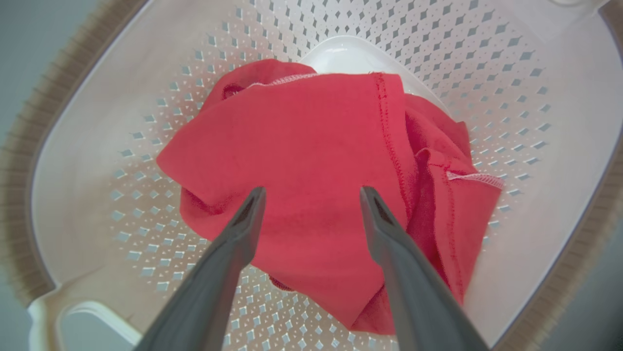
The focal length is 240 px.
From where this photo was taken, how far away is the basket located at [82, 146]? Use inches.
Approximately 4.8 in
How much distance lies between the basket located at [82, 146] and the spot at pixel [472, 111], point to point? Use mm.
Approximately 276 mm
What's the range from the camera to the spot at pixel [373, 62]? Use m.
Approximately 0.231 m
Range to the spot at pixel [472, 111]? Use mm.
Approximately 197 mm
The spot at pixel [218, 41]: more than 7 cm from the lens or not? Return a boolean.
True
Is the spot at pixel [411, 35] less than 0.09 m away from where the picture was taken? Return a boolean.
False
